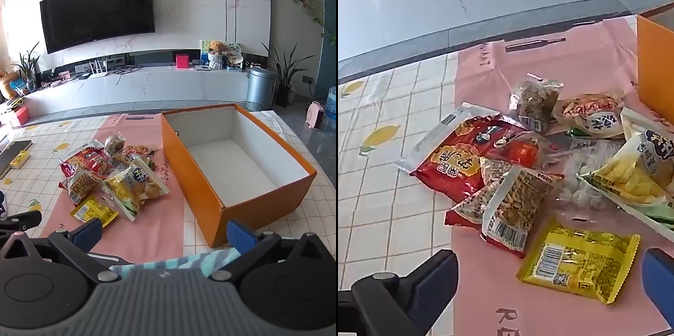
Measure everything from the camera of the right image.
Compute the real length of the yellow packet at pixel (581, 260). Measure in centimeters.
8.9 centimeters

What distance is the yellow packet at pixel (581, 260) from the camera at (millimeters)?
330 millimeters

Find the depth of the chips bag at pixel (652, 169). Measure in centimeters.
35.3 centimeters

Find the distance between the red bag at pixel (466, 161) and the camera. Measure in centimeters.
42.8 centimeters

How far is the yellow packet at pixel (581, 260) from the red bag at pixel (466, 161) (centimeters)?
17.1 centimeters

